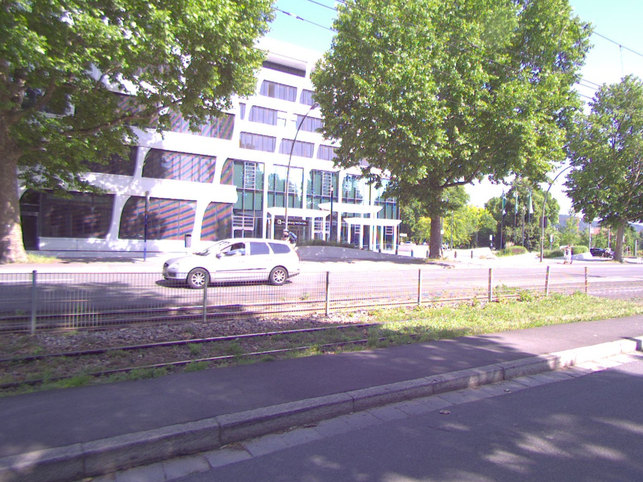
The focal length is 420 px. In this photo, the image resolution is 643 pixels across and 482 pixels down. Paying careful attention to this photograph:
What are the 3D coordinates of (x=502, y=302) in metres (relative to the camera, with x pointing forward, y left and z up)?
(10.14, -4.40, -1.45)

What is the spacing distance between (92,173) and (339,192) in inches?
1459

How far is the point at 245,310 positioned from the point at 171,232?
25964 mm

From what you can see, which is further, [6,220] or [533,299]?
[6,220]

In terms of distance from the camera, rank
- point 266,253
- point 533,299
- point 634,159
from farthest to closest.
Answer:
1. point 634,159
2. point 266,253
3. point 533,299

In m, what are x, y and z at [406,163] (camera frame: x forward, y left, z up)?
(23.36, -4.75, 4.13)

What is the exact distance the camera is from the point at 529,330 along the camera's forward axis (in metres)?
6.92

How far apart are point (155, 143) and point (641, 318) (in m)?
31.4

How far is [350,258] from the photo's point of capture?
1046 inches

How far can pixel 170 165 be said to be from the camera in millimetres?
32746

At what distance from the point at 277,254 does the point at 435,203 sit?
64.5 feet

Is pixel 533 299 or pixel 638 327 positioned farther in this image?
pixel 533 299

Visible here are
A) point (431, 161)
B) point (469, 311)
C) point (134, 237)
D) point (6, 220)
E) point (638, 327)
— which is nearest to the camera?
point (638, 327)

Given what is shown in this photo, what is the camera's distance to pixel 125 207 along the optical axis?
103 feet

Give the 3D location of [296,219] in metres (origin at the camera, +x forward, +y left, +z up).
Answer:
(56.28, 3.33, 2.68)

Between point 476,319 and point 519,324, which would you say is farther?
point 476,319

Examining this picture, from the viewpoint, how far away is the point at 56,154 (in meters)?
18.7

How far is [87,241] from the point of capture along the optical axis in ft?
97.9

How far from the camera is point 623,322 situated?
767 centimetres

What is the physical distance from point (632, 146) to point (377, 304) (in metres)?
41.1

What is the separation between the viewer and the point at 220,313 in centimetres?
866

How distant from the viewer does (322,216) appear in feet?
178

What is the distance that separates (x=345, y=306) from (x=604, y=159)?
4294cm
